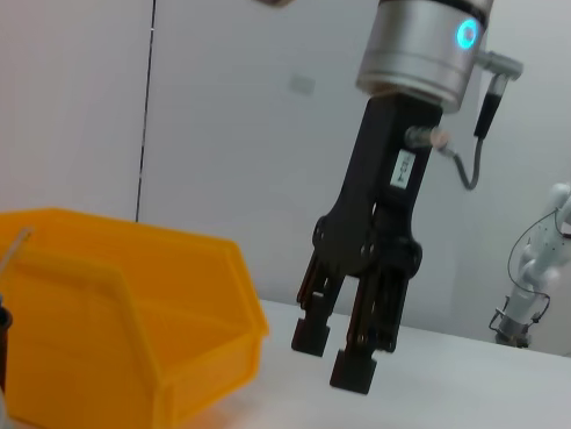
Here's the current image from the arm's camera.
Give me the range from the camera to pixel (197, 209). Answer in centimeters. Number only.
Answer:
88.2
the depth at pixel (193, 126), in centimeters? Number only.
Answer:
87.5
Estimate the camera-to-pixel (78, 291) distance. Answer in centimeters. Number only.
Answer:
41.6
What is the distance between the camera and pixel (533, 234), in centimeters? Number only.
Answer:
192.6
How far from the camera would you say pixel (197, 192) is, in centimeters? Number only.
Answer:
88.0
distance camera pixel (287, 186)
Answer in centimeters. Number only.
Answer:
85.0
